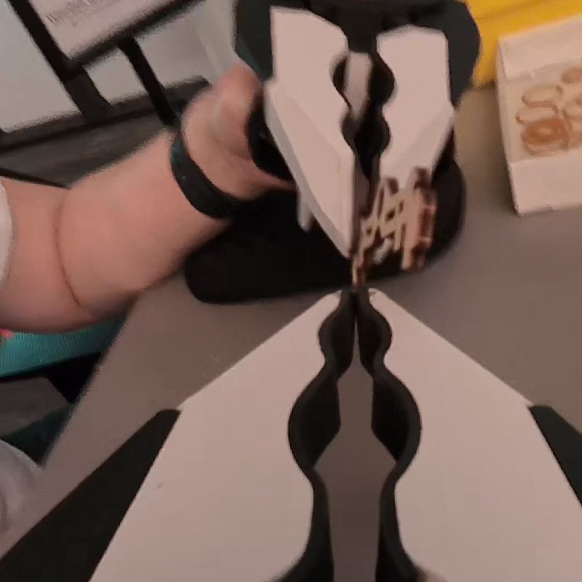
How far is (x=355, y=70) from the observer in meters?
0.25

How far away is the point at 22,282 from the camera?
436mm

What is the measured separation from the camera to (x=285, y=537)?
0.238 feet

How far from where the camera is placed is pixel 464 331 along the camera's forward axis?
0.938 feet

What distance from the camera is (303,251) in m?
0.36

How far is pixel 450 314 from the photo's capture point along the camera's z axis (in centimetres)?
29.9

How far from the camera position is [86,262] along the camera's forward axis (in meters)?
0.44
